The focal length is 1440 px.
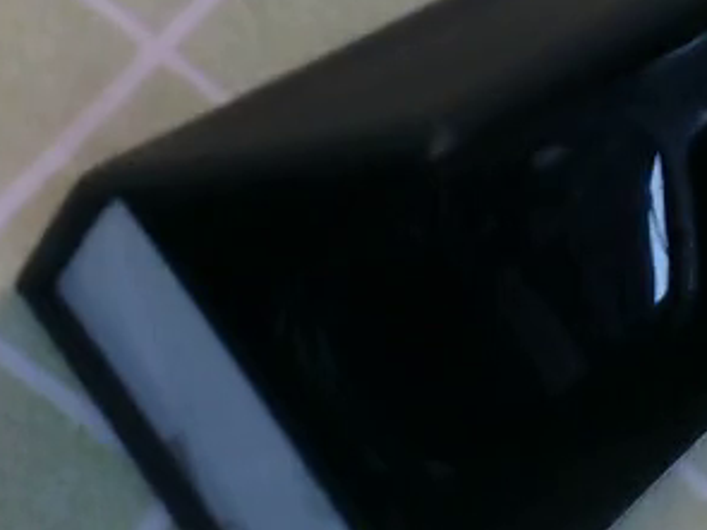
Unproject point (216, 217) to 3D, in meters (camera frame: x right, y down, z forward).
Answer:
(-0.015, -0.005, 0.158)

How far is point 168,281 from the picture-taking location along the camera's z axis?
15.9cm

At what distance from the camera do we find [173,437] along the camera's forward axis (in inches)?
7.02

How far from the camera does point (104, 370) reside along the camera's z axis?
181 millimetres

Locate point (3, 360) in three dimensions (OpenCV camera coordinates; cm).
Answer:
(-4.2, 1.1, 18.2)

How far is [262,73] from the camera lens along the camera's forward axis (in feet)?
0.686

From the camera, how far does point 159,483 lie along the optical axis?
18.3 cm

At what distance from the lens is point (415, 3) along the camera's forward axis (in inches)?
8.78

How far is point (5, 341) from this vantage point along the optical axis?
18.3cm

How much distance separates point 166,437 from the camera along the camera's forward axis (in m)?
0.180

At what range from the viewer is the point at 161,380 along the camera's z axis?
173 mm
